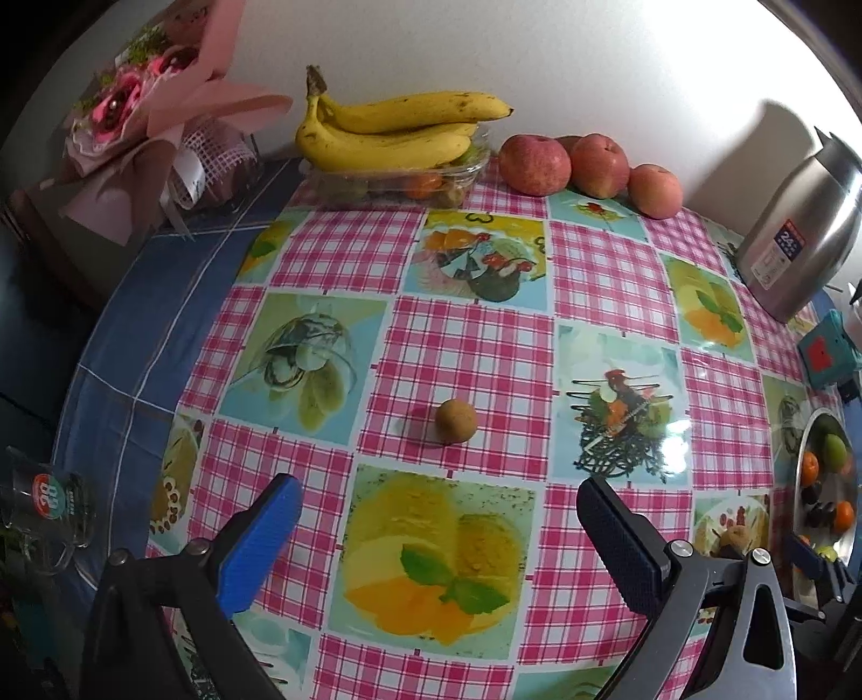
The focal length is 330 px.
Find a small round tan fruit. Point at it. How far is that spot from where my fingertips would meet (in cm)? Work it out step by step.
Where the fingertips would meet: pixel (436, 465), depth: about 13.1 cm
Small round tan fruit: pixel (456, 421), depth: about 19.0 cm
Ahead = object depth - fingertip depth = 19.0 - 13.1 = 5.9 cm
Right of the fingertips: about 1.2 cm
Down from the fingertips: about -1.0 cm
Distance = sqrt(ahead^2 + right^2 + down^2) = sqrt(5.9^2 + 1.2^2 + (-1.0)^2) = 6.1 cm
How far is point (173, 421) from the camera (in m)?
0.213
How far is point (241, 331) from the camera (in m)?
0.247
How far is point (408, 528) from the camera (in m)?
0.185
